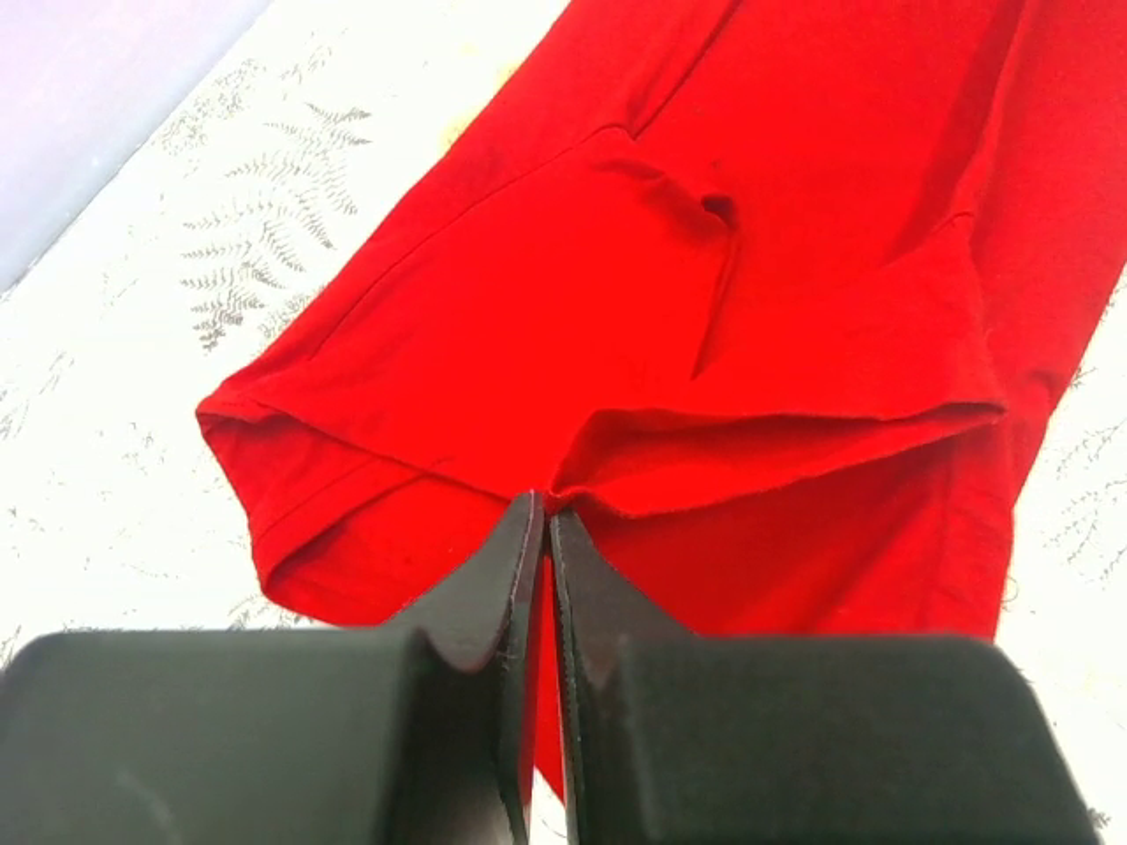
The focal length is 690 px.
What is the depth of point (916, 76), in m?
0.297
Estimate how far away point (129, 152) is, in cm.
41.3
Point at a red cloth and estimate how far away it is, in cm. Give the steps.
Pixel: (752, 282)
Edges: (300, 318), (1097, 318)
Size in pixels = 1097 - 300 = 797 px
Actual size ≈ 31.8 cm
Depth = focal length * actual size / size in pixels = 690 * 31.8 / 797 = 27.5 cm
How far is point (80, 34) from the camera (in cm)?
37.4
